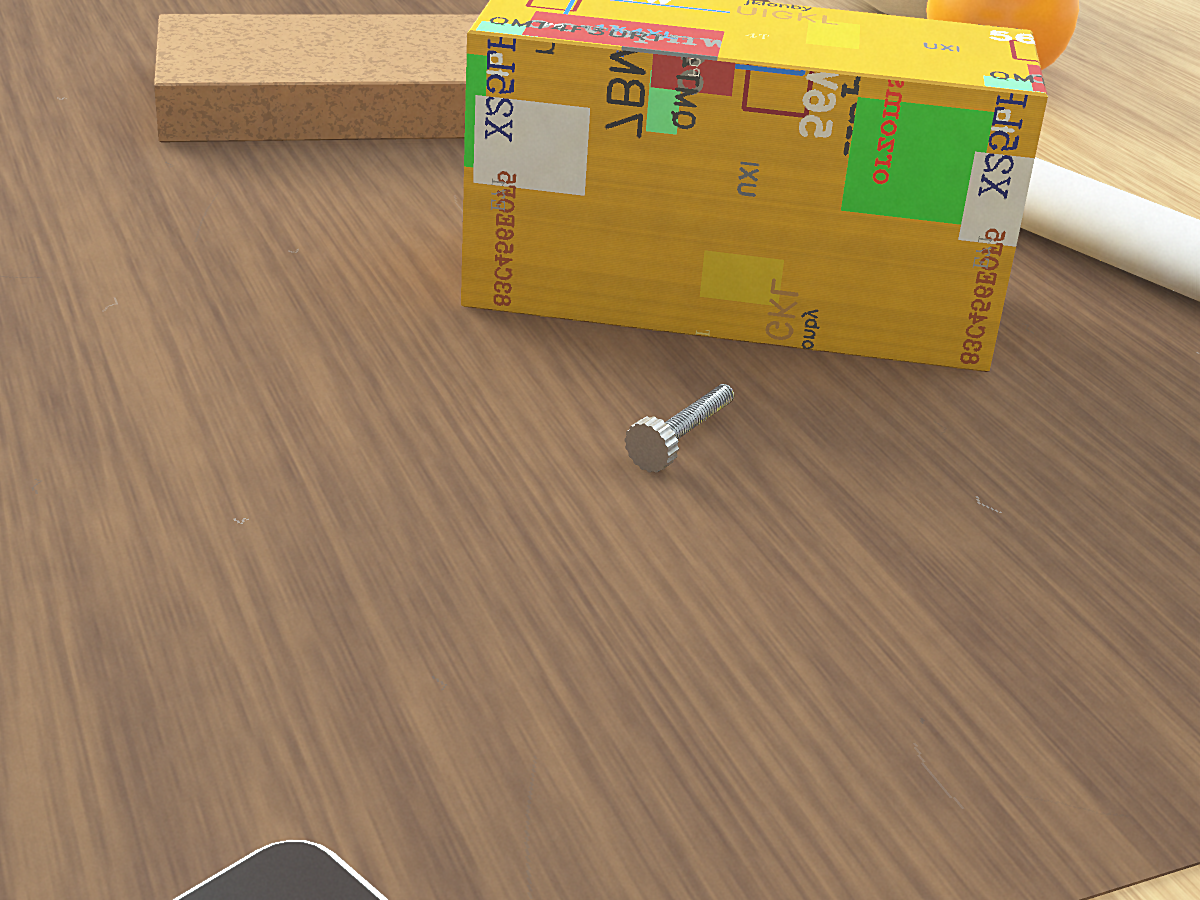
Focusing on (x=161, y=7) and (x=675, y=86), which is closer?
(x=675, y=86)

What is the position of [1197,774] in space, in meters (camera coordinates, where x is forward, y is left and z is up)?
(0.361, -0.128, -0.070)

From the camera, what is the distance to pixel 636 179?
19.44 inches

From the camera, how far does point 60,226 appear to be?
1.823 feet

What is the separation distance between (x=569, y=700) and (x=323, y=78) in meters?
0.34

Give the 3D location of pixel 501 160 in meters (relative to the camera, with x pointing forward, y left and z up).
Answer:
(0.497, 0.029, 0.086)

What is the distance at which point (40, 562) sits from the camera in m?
0.40

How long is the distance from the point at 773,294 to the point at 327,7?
354 millimetres

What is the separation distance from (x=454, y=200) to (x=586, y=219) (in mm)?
105

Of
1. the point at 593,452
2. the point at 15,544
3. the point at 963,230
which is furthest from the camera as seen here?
the point at 963,230

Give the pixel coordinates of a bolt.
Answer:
(662, 439)

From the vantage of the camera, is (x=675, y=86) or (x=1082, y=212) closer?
(x=675, y=86)

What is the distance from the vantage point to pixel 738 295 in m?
0.51

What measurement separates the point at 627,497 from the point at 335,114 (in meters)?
0.26

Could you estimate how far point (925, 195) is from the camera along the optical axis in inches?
19.03

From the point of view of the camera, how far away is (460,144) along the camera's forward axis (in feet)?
2.10

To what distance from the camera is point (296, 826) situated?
1.086 feet

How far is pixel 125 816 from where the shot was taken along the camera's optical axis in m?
0.33
